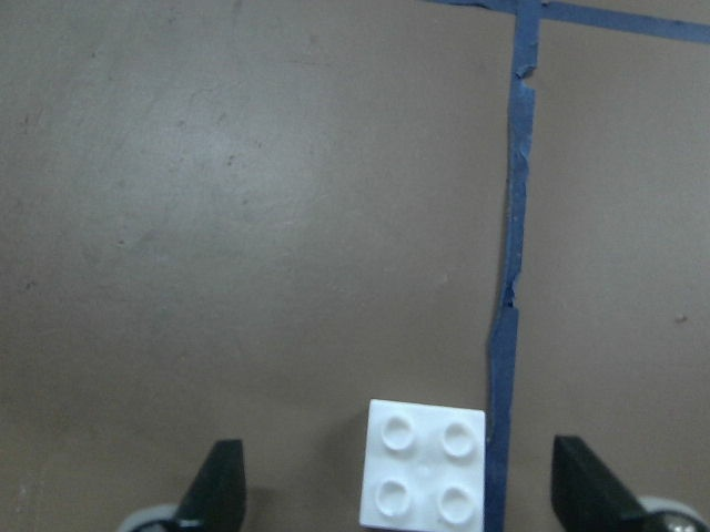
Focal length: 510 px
Query: Farther one, the spot at pixel [417, 215] or the spot at pixel [631, 20]?
Result: The spot at pixel [631, 20].
